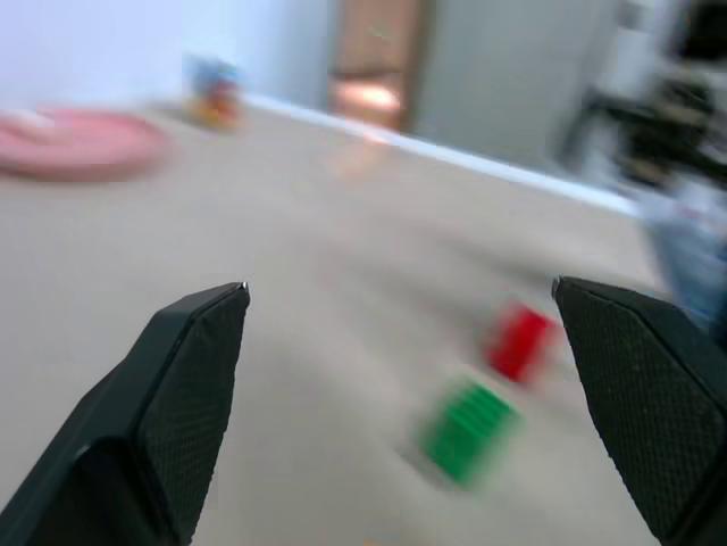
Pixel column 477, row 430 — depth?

From the viewpoint of this photo, pixel column 477, row 430 is 21 centimetres away.

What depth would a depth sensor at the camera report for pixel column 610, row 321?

Seen from the camera, pixel column 610, row 321 lies at a depth of 8 centimetres.

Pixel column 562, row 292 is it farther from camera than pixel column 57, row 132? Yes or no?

no

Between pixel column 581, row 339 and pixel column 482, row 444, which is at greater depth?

As for pixel column 581, row 339 and pixel column 482, row 444, the farther away is pixel column 482, row 444.

